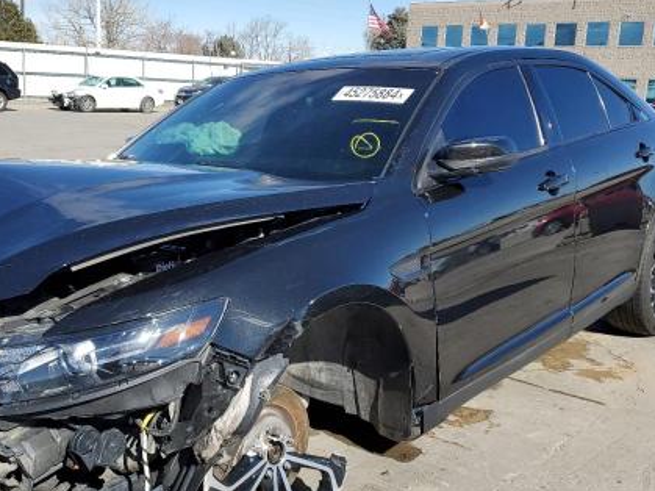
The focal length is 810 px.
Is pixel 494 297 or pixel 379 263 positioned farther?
pixel 494 297

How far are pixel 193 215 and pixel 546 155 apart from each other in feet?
7.11

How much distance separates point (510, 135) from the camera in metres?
3.90

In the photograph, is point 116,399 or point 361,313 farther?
point 361,313

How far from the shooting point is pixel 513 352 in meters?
3.78

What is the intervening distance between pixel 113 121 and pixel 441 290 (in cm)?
2573

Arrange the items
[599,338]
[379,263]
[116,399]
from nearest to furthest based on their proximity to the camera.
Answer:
1. [116,399]
2. [379,263]
3. [599,338]

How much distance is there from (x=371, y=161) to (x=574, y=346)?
2.74m

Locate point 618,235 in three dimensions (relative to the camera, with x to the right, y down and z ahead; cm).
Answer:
(164, -6, 470)

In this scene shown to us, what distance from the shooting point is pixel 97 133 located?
21.4m

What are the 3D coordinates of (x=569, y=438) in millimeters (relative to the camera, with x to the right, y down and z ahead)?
(1174, 940, 4029)

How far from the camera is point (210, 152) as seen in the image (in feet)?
12.2

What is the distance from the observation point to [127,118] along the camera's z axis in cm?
2985

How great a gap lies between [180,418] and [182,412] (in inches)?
0.7

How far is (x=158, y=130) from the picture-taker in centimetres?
425

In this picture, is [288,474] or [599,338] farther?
[599,338]

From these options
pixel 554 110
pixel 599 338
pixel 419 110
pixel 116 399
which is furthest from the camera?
pixel 599 338

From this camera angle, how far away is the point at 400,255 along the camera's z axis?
3.01 meters

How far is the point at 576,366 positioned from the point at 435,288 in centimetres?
223

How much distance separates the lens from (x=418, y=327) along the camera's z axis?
309 centimetres

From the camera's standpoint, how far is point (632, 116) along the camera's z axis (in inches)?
205

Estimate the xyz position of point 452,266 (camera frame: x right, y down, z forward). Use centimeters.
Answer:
(50, 8, 327)

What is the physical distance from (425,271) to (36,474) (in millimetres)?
1605
